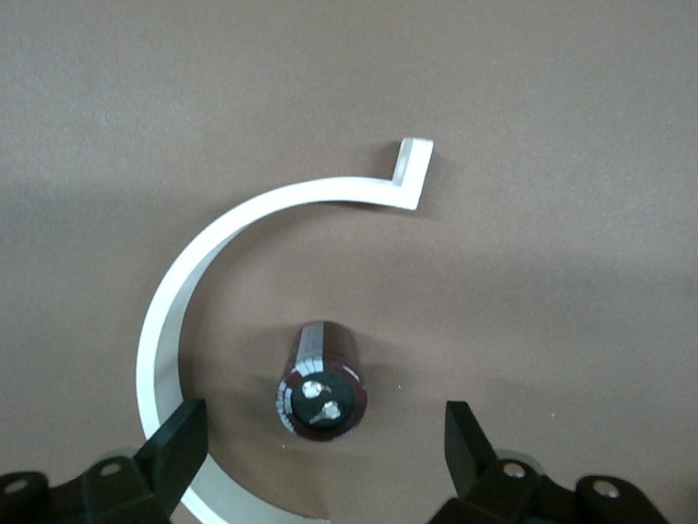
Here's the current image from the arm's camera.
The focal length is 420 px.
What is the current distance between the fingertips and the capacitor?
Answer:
Around 1.5 inches.
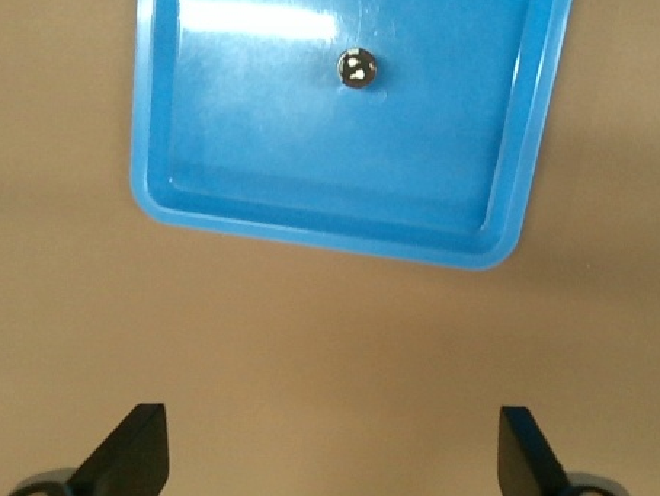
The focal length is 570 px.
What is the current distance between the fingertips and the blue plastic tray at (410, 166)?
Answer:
Around 13.8 inches.
